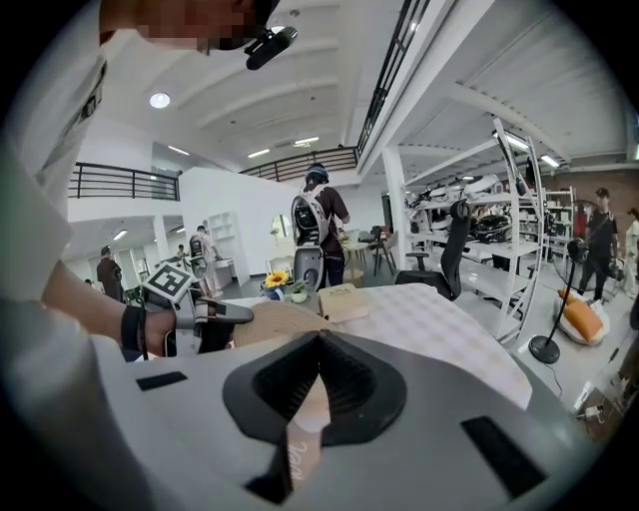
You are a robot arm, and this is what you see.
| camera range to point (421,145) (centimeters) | 250 |
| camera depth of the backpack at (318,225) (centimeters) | 120 |
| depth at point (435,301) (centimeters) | 48 |
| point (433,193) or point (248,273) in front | point (433,193) |
